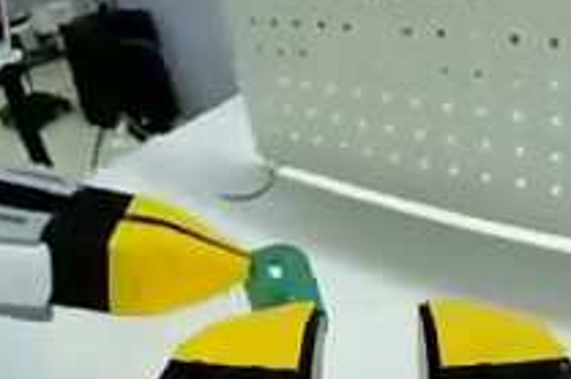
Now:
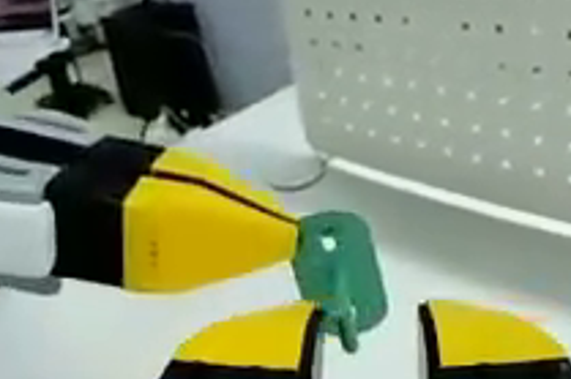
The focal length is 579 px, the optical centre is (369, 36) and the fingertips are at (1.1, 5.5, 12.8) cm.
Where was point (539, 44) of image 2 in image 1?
[481, 49]
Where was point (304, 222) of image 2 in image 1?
[254, 254]
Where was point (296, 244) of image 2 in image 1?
[248, 272]
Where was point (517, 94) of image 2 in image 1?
[461, 99]
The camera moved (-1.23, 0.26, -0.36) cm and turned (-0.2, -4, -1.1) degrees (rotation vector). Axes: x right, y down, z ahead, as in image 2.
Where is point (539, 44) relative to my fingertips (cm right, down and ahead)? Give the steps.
Same point in image 1: (481, 49)
Lens distortion: too large to triangulate
Depth: about 35.7 cm
Right of the camera: about 10.8 cm
Down from the camera: about 0.6 cm
From the fingertips = (right, down, depth) - fingertips = (10.8, 0.6, 35.7) - (1.1, 5.5, 12.8) = (9.7, -4.9, 22.9) cm
Between the fingers? no
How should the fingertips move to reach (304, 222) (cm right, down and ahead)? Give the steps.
Same point in image 1: (254, 254)
Lens distortion: too large to triangulate
Depth: about 15.4 cm
Right of the camera: about -1.8 cm
Down from the camera: about 5.2 cm
From the fingertips = (right, down, depth) - fingertips = (-1.8, 5.2, 15.4) - (1.1, 5.5, 12.8) = (-2.9, -0.3, 2.6) cm
Between the fingers? no
